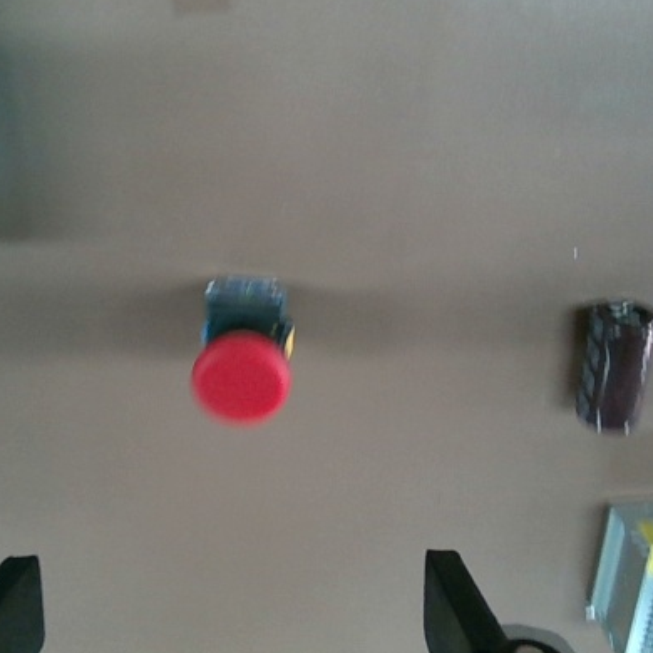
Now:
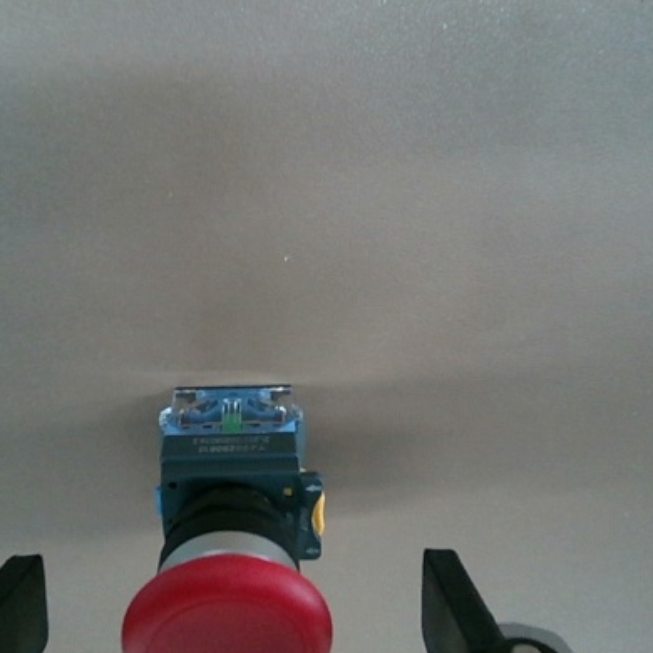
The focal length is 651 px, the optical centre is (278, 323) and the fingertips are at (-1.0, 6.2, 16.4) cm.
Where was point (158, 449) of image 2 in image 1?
[203, 309]
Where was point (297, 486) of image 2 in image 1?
[279, 324]
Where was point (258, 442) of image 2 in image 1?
[260, 305]
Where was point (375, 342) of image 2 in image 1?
[330, 260]
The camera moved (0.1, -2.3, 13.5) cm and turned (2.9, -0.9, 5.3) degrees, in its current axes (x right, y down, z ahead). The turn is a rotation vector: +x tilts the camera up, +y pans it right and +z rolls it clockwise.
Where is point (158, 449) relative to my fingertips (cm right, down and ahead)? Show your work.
In image 1: (203, 309)
Lens distortion: small
Corrected for the turn = (203, 309) rotated by (-2.9, 0.9, -5.3) degrees = (214, 348)
Disparity in y = 348 - 449 = -101 px
Pixels from centre = 348 - 323 = 25 px
Depth = (focal length * move down - pixels from centre * move ahead) / disparity = (651 * (-2.3) - 25 * 13.5) / (-101) = (-1497.3 - 337.5) / (-101) = -1834.8 / (-101) = 18.2 cm
Right of the camera = (x - centre x) * depth / focal length = (158 - 278) * 18.2 / 651 = -3.4 cm
Down from the camera = (y - centre y) * depth / focal length = (449 - 323) * 18.2 / 651 = 3.5 cm
From the fingertips = (right, down, depth) - fingertips = (-3.4, 3.5, 18.2) - (-1.0, 6.2, 16.4) = (-2.4, -2.7, 1.8) cm
Would closing now pinch that exact spot? no
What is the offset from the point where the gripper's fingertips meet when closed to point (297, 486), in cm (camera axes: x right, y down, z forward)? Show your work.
In image 1: (279, 324)
Lens distortion: small
Corrected for the turn = (279, 324) rotated by (-2.9, 0.9, -5.3) degrees = (291, 356)
Disparity in y = 356 - 486 = -130 px
Pixels from centre = 356 - 323 = 33 px
Depth = (focal length * move down - pixels from centre * move ahead) / disparity = (651 * (-2.3) - 33 * 13.5) / (-130) = (-1497.3 - 445.5) / (-130) = -1942.8 / (-130) = 14.9 cm
Right of the camera = (x - centre x) * depth / focal length = (297 - 278) * 14.9 / 651 = 0.4 cm
Down from the camera = (y - centre y) * depth / focal length = (486 - 323) * 14.9 / 651 = 3.7 cm
From the fingertips = (right, down, depth) - fingertips = (0.4, 3.7, 14.9) - (-1.0, 6.2, 16.4) = (1.4, -2.5, -1.5) cm
Would closing now pinch that exact spot? no
